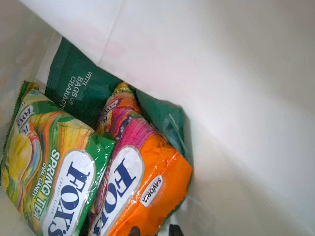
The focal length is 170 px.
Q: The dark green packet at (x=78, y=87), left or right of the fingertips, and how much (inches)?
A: To be in line with the dark green packet at (x=78, y=87), the fingertips should slide 3.4 inches left.
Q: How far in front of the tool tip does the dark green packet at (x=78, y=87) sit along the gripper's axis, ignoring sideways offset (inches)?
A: In the pointing direction, the distance still to close between the jaws and the dark green packet at (x=78, y=87) is 5.5 inches.
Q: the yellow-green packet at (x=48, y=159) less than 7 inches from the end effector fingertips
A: yes
